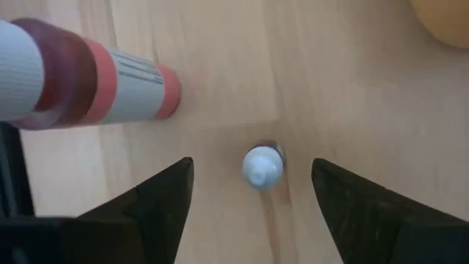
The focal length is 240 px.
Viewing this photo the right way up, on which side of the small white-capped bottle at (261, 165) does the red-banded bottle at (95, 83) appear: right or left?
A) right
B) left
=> B)
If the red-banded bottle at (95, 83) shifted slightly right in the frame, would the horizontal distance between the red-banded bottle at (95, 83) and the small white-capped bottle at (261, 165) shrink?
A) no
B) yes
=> B)
